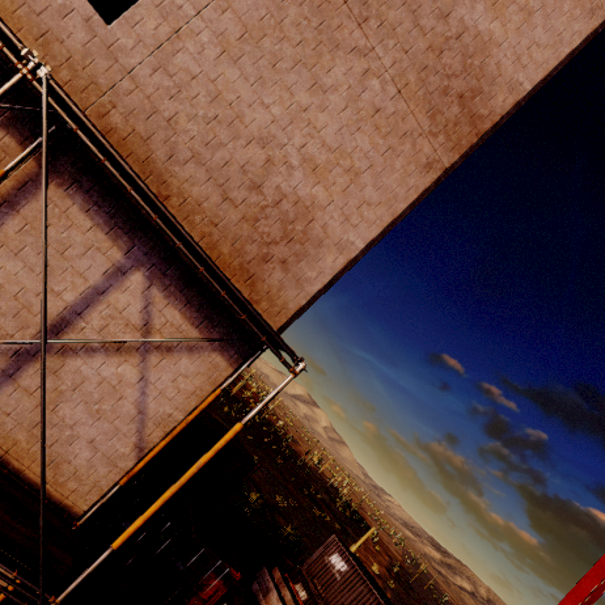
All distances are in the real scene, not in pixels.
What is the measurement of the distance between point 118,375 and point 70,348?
0.76 meters

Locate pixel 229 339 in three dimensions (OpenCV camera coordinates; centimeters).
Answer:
(-112, 59, 624)

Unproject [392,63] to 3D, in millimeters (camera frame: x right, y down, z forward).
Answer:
(1320, -3606, 7042)

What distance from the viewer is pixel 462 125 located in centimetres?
759

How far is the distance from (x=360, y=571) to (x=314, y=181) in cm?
1996

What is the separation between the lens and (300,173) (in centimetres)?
665

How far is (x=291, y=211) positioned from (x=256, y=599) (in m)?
21.1

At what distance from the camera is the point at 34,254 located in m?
5.40

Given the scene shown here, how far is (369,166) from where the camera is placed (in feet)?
23.1

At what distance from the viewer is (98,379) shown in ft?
19.0

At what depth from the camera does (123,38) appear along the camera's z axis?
5.66 m

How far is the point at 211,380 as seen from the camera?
6.37m

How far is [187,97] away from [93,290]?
9.74 ft

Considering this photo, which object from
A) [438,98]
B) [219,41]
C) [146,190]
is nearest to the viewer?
[146,190]

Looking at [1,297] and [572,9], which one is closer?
[1,297]

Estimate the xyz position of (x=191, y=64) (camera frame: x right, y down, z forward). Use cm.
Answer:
(-155, -321, 598)

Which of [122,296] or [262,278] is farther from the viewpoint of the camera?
[262,278]

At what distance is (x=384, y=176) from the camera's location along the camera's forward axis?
282 inches

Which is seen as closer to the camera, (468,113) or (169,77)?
(169,77)

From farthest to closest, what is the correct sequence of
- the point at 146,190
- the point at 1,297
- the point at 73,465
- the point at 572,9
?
the point at 572,9, the point at 73,465, the point at 1,297, the point at 146,190

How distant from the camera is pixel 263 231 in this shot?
6.51 m

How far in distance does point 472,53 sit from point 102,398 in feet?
26.1

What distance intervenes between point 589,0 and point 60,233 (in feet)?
31.1
